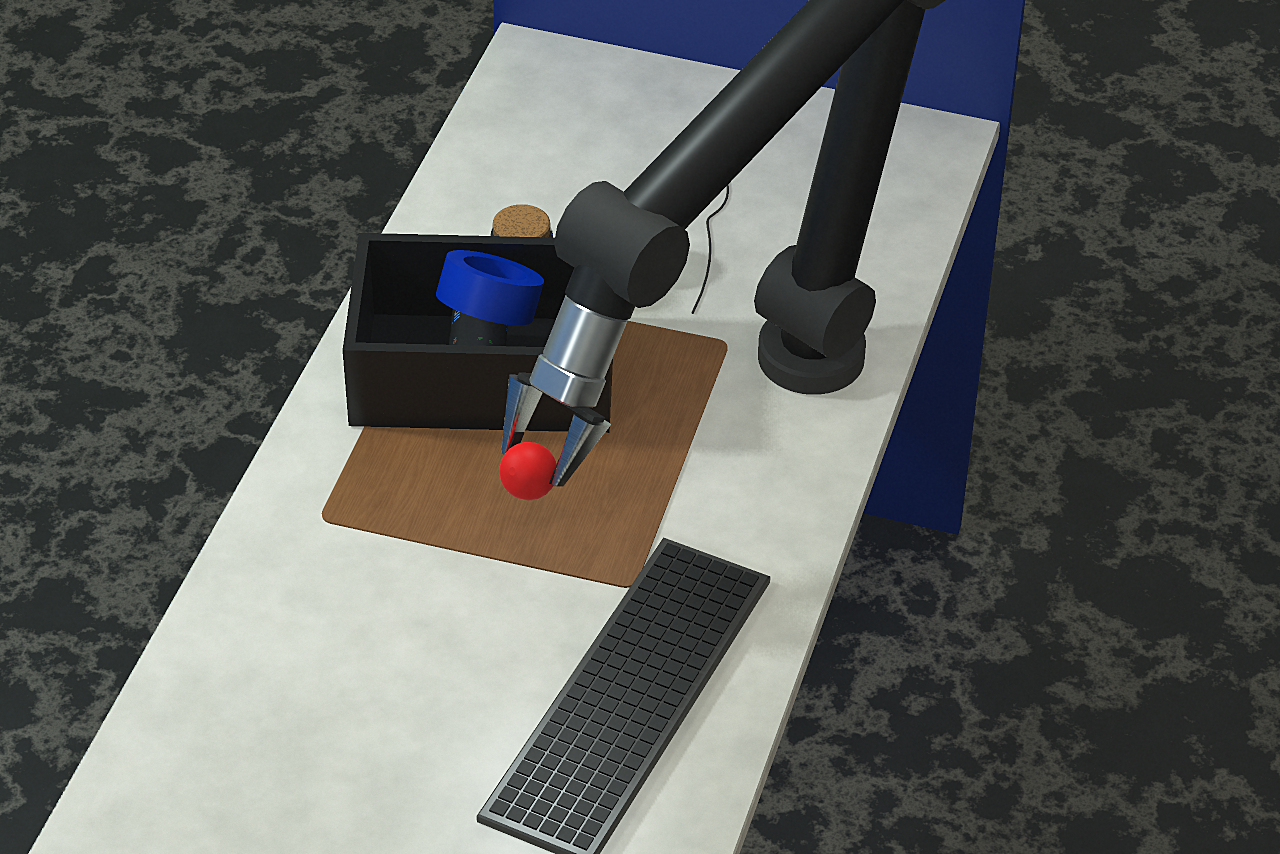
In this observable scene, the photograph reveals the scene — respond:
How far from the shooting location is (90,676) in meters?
4.24

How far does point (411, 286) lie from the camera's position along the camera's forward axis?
3.60 m

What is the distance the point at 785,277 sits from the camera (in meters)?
3.49

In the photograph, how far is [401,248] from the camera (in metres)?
3.56

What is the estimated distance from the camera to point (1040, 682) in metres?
4.25

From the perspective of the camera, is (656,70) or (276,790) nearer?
(276,790)

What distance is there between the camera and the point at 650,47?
4.00m

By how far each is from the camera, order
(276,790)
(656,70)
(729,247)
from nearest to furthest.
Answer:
(276,790), (729,247), (656,70)

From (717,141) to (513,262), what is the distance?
0.45 m

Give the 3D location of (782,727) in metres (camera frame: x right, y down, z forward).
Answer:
(0.150, 0.316, 3.205)

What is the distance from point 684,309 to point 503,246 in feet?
0.81

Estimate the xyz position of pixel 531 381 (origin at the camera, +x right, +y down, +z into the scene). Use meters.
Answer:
(-0.114, -0.048, 3.197)

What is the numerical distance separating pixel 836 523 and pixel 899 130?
702 mm

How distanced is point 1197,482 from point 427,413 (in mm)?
1501

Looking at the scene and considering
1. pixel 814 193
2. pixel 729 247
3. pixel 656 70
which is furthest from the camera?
pixel 656 70

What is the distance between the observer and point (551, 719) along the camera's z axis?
317.4 centimetres

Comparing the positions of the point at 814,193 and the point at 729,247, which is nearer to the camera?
the point at 814,193

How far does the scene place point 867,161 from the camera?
11.102 ft

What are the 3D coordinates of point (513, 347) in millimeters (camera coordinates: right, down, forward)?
(-142, -89, 3421)

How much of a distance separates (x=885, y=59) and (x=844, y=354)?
39.4 centimetres

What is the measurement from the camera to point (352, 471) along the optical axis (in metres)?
3.45

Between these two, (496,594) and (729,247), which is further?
(729,247)

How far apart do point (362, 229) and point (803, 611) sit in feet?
5.91
